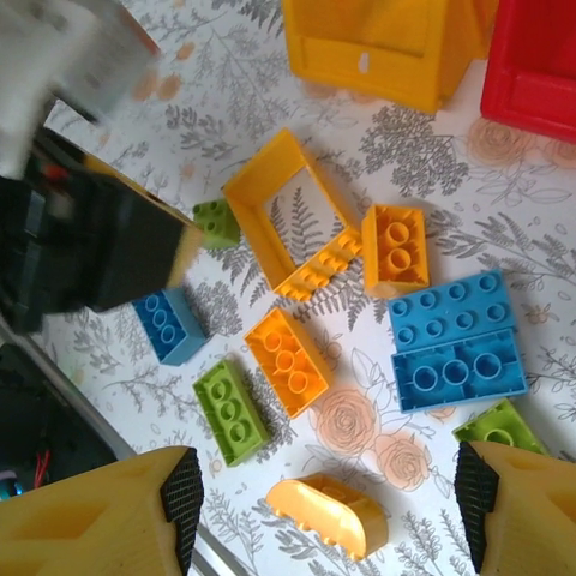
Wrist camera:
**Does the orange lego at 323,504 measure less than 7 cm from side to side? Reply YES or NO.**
YES

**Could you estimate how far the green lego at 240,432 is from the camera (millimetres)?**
304 mm

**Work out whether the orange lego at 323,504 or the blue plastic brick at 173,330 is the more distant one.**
the blue plastic brick

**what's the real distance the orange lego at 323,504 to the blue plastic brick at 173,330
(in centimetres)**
16.4 cm

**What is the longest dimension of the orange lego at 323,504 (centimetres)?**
6.4 cm

